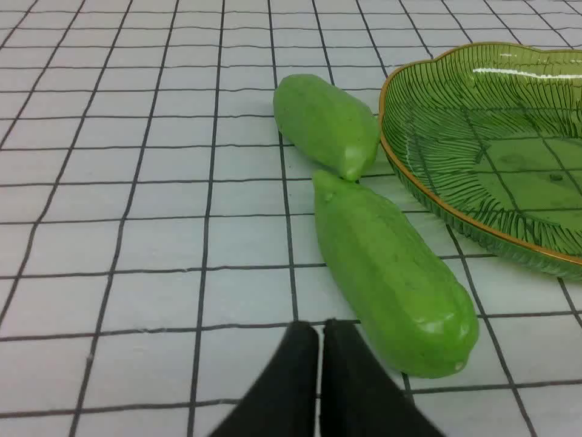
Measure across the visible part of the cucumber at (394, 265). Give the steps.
Physical span ≈ 4.5 cm
Edges: (348, 301), (424, 242)
Apparent span = √((424 - 348)² + (301 - 242)²) = 96 px
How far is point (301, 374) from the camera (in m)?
0.090
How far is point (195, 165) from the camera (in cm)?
36.4
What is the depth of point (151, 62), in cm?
47.1
